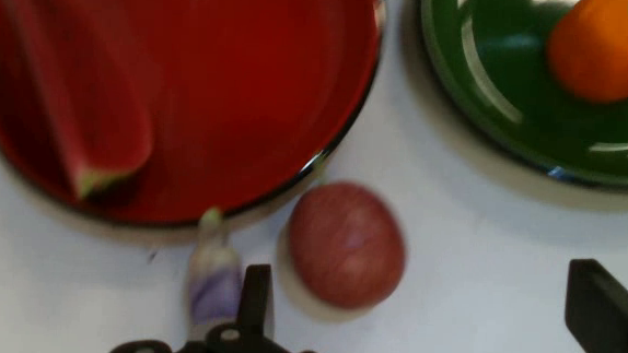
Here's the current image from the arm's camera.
Input: Suppose you stand behind the camera facing the same way. Which shoulder, left or right, is the orange at (596, 42) farther from?
Output: Left
Input: In a left-right flipped copy of this picture, which side would the reddish round fruit at (346, 240) be on relative to the orange at (596, 42), left or right?
Output: Right
